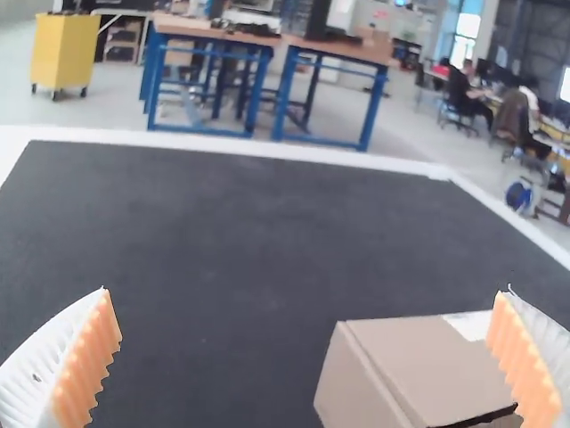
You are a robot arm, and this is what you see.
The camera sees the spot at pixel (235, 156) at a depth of 101.4 centimetres.
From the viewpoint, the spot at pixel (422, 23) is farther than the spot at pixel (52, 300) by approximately 591.7 centimetres.
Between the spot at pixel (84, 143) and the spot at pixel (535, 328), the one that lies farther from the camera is the spot at pixel (84, 143).
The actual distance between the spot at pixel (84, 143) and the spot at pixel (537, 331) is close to 96.2 centimetres.
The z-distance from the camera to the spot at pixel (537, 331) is 10.3 centimetres.
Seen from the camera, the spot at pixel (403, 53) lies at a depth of 618.4 centimetres.
